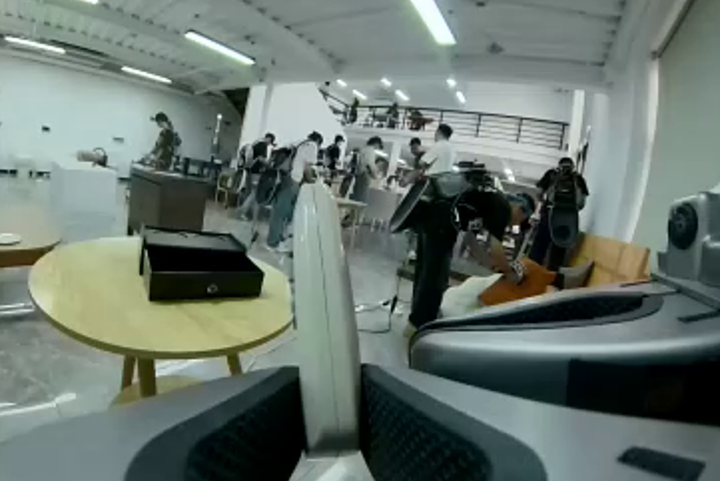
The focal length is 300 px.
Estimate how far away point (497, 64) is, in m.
3.349
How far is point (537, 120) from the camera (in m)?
3.979
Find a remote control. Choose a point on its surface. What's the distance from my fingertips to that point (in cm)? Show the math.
Where the fingertips would meet: at (349, 362), depth ≈ 11.0 cm
Remote control: at (326, 314), depth ≈ 10.6 cm
Ahead = object depth - fingertip depth = 10.6 - 11.0 = -0.4 cm
Right of the fingertips ≈ -0.9 cm
Down from the fingertips ≈ -2.1 cm
Total distance = √(ahead² + right² + down²) = √((-0.4)² + (-0.9)² + (-2.1)²) = 2.3 cm
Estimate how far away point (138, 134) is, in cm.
496.7
